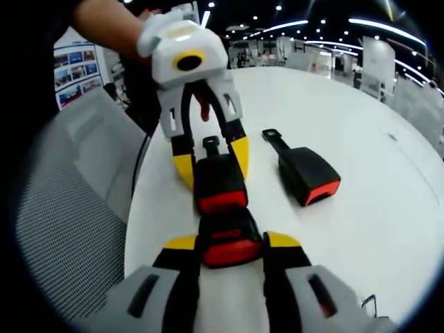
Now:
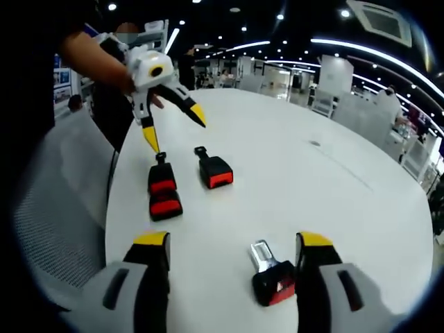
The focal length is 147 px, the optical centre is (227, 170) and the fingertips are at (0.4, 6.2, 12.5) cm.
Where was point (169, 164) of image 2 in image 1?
[230, 157]
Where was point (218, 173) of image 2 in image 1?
[320, 181]
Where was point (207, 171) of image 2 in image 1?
[299, 175]
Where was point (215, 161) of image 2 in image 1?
[306, 157]
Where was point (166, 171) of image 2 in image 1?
[227, 169]
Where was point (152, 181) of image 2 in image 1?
[203, 192]
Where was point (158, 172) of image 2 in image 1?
[211, 172]
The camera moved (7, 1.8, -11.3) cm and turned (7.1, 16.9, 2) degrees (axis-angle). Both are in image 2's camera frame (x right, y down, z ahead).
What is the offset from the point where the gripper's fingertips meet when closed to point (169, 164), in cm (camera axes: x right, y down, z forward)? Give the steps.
Match in image 1: (230, 157)
Lens distortion: too large to triangulate
Depth by eye ≈ 27.7 cm
Right of the camera ≈ -11.5 cm
Down from the camera ≈ -1.1 cm
From the fingertips = (right, down, depth) - fingertips = (-11.5, -1.1, 27.7) - (0.4, 6.2, 12.5) = (-11.9, -7.3, 15.2) cm
Between the fingers? no
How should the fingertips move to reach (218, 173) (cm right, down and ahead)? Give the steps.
Match in image 1: (320, 181)
Lens distortion: too large to triangulate
Depth by eye ≈ 25.2 cm
Right of the camera = (x - centre x) * depth / focal length = (218 - 227) * 25.2 / 147 = -1.5 cm
Down from the camera = (y - centre y) * depth / focal length = (173 - 170) * 25.2 / 147 = 0.5 cm
From the fingertips = (right, down, depth) - fingertips = (-1.5, 0.5, 25.2) - (0.4, 6.2, 12.5) = (-1.9, -5.7, 12.7) cm
Between the fingers? no
